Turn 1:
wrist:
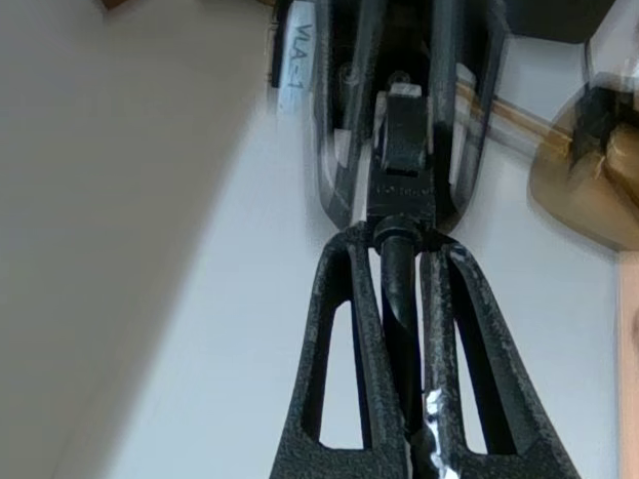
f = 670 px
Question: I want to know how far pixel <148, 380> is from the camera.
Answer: 39.4 cm

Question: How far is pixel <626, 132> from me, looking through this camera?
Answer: 49.8 cm

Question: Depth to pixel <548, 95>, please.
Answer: 66.8 cm

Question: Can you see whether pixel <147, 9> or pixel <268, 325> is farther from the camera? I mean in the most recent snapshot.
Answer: Pixel <147, 9>

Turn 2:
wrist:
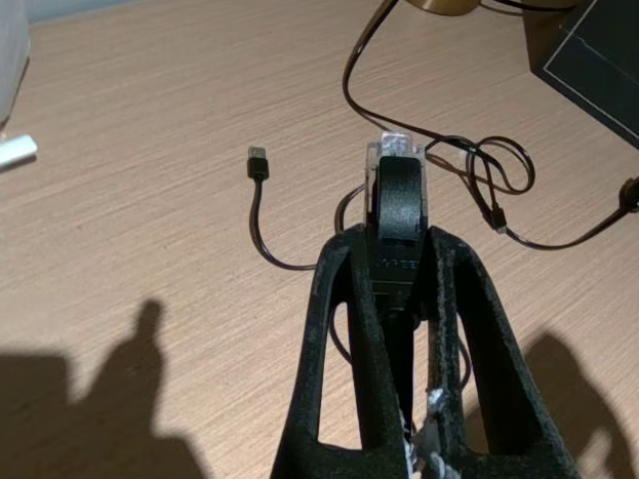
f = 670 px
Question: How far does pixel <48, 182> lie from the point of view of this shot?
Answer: 47.4 cm

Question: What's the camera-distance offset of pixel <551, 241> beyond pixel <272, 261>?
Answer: 9.7 cm

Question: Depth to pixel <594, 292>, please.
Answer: 56.6 cm

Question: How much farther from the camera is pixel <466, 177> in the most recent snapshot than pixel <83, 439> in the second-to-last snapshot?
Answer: 22.7 cm

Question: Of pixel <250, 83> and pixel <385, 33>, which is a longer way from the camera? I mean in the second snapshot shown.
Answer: Pixel <385, 33>

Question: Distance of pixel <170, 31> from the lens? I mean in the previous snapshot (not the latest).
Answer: 52.9 cm

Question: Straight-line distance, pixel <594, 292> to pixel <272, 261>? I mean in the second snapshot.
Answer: 28.8 cm

